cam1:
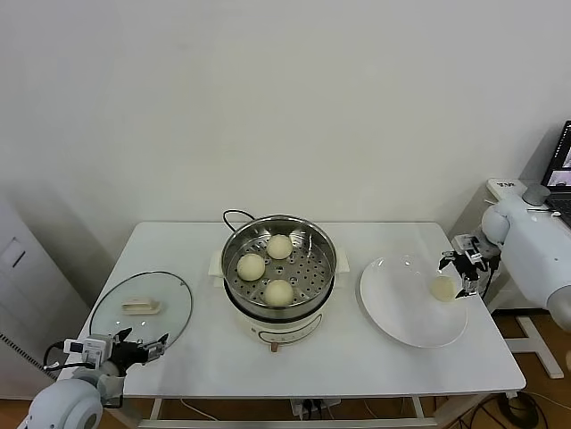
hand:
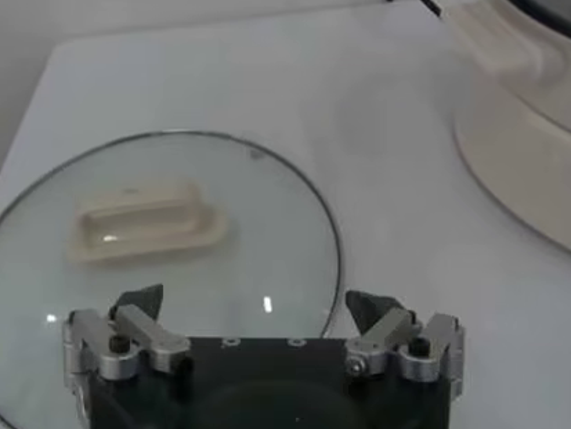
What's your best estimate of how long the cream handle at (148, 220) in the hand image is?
Estimated 0.105 m.
